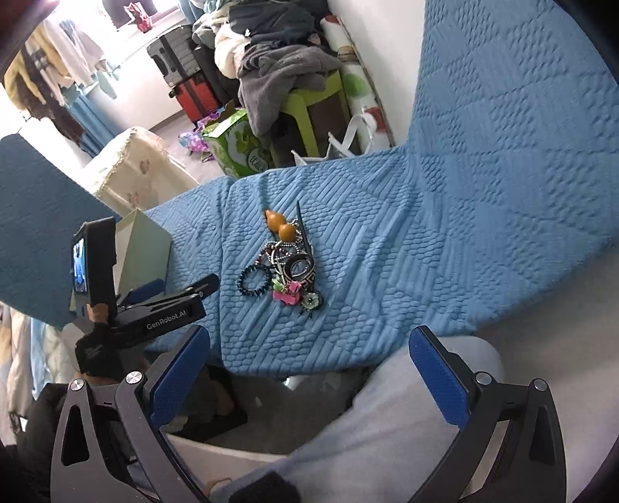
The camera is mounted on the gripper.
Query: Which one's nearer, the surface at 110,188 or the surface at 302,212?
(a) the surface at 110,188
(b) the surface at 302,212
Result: b
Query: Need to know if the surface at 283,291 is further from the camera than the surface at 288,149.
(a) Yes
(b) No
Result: b
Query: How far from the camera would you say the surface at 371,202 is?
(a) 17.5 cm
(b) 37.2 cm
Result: b
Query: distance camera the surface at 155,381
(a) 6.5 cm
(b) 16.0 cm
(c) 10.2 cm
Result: a
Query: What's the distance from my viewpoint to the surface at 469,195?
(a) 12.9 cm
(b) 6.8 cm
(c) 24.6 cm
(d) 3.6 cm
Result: c
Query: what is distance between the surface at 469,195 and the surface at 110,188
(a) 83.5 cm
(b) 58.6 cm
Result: a
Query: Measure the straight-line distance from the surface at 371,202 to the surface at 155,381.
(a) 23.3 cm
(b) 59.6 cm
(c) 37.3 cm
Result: c
